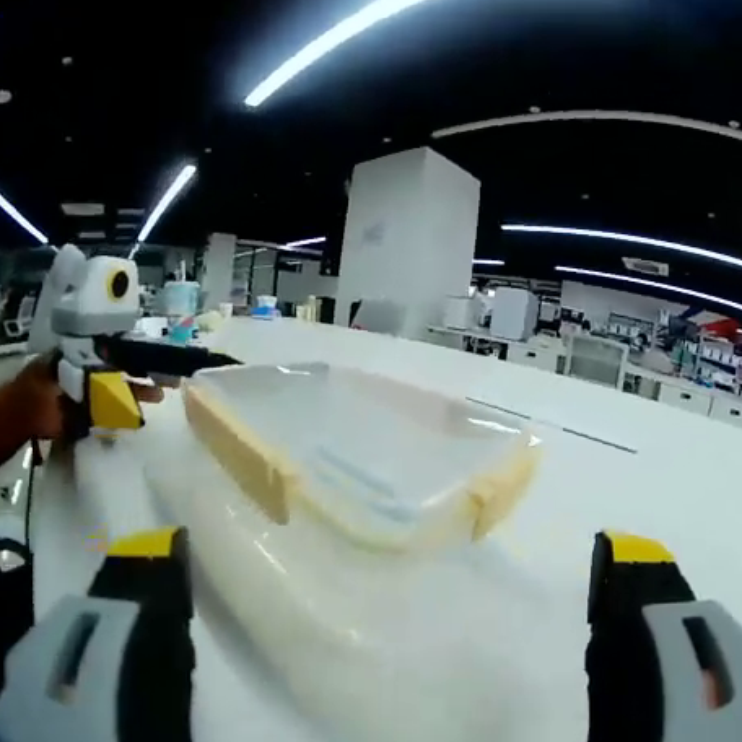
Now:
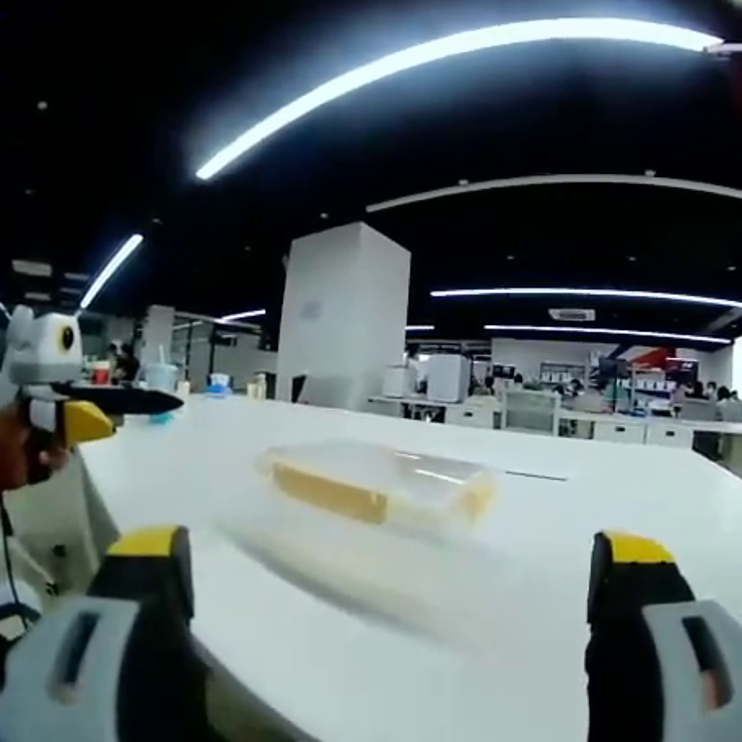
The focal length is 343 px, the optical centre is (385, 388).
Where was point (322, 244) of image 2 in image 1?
[386, 170]
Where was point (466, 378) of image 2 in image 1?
[532, 317]
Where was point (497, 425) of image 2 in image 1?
[560, 370]
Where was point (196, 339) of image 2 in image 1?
[259, 265]
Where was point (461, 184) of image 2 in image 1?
[532, 112]
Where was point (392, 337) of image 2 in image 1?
[459, 269]
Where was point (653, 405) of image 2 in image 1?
[717, 378]
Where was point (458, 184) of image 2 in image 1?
[529, 112]
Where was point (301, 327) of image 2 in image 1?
[363, 254]
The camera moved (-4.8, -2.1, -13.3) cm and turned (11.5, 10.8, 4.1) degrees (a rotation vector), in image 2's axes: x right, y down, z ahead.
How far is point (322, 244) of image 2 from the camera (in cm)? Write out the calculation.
In image 1: (386, 170)
Lens distortion: too large to triangulate
Estimated depth: about 367.0 cm
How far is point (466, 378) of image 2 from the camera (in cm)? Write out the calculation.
In image 1: (532, 317)
Lens distortion: too large to triangulate
Estimated depth: about 299.3 cm
